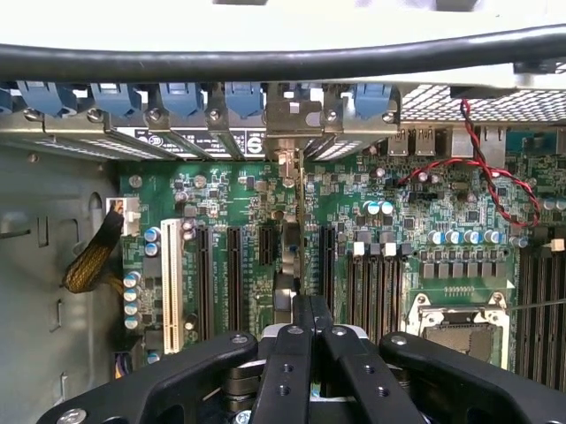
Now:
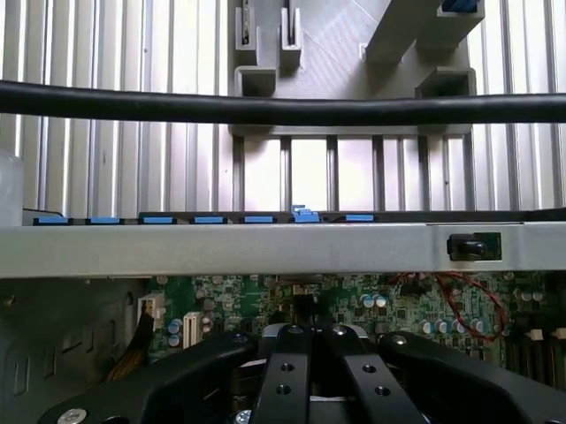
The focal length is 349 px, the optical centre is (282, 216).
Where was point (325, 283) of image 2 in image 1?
[323, 188]
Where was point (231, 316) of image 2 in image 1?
[216, 224]
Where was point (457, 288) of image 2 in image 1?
[473, 195]
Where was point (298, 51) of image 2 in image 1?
out of view
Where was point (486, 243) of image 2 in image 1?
moved
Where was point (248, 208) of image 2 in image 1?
hidden
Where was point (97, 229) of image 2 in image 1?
moved
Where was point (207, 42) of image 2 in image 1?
out of view
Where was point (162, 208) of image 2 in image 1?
hidden
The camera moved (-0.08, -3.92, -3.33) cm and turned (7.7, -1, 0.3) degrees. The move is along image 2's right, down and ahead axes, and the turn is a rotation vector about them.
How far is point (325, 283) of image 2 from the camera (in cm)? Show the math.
Match in image 1: (323, 188)
Lens distortion: small
With the camera's turn undone = (323, 188) rotated by (-7.7, 1, -0.3) degrees = (329, 235)
Disparity in y = 235 − 283 = -48 px
Pixels from centre = 235 − 216 = 19 px
Depth = (focal length × move down − pixels from centre × move ahead) ÷ disparity = (349 × (-3.92) − 19 × (-3.33)) ÷ (-48) = (-1368.08 − (-63.27)) ÷ (-48) = -1304.81 ÷ (-48) = 27.2 cm
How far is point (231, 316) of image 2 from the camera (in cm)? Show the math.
Match in image 1: (216, 224)
Lens distortion: small
With the camera's turn undone = (216, 224) rotated by (-7.7, 1, -0.3) degrees = (222, 272)
Disparity in y = 272 − 316 = -44 px
Pixels from centre = 272 − 216 = 56 px
Depth = (focal length × move down − pixels from centre × move ahead) ÷ disparity = (349 × (-3.92) − 56 × (-3.33)) ÷ (-44) = (-1368.08 − (-186.48)) ÷ (-44) = -1181.6 ÷ (-44) = 26.9 cm
